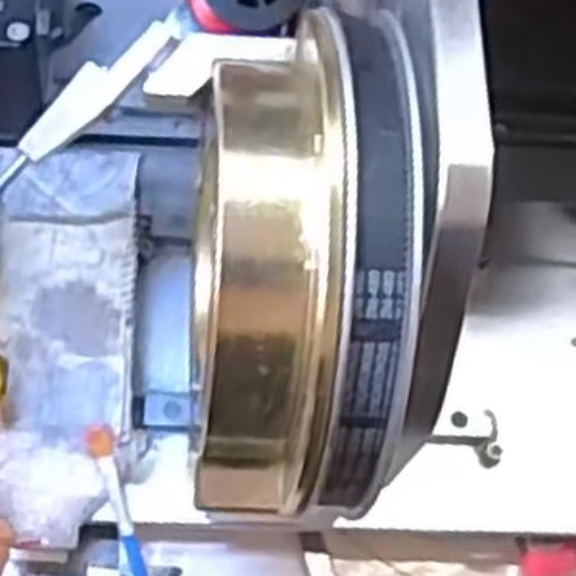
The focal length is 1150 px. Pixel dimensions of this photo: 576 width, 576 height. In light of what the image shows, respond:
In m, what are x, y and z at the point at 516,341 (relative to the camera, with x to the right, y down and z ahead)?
(0.084, 0.020, 0.429)

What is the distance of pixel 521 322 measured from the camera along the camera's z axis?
17.11 inches

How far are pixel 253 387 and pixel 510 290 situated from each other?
0.701 ft

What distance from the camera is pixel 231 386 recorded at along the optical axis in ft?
0.811

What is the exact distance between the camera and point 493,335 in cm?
42.8

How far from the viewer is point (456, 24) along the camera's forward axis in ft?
0.803

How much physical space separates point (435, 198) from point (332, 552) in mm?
208

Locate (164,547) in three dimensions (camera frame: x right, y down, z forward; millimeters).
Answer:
(-44, 92, 403)

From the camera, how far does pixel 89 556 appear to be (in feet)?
1.311

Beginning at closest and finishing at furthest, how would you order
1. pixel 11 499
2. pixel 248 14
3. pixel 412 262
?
pixel 412 262, pixel 248 14, pixel 11 499

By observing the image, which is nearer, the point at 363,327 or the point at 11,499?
the point at 363,327

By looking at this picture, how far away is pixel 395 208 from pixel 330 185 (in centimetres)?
1.4

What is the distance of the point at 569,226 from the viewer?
1.484 feet

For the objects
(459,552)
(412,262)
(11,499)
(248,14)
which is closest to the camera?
(412,262)

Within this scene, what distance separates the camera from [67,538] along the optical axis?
373mm

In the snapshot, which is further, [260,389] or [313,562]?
[313,562]

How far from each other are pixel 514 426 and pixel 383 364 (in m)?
0.191

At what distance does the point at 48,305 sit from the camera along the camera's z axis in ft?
1.339

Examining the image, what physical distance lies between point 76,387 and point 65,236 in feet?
0.188

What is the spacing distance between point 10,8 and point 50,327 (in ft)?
0.371

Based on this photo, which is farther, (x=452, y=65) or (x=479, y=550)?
(x=479, y=550)

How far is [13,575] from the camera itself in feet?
1.268

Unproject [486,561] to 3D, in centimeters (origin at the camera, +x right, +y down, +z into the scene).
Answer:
(7.1, 9.8, 41.4)
